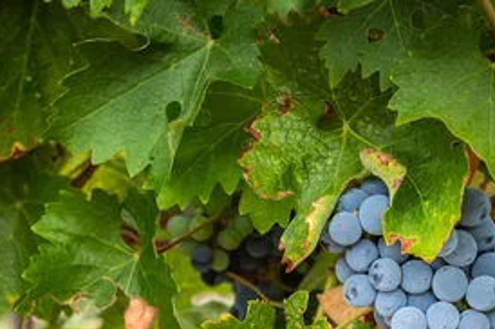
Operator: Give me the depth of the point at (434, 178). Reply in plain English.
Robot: Looks like 0.743 m.
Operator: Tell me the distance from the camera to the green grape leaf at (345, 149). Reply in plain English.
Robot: Close to 0.757 m.
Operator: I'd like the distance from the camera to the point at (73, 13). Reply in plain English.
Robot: Estimated at 0.859 m.
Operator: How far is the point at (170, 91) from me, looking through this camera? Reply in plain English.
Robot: Roughly 0.770 m from the viewpoint.
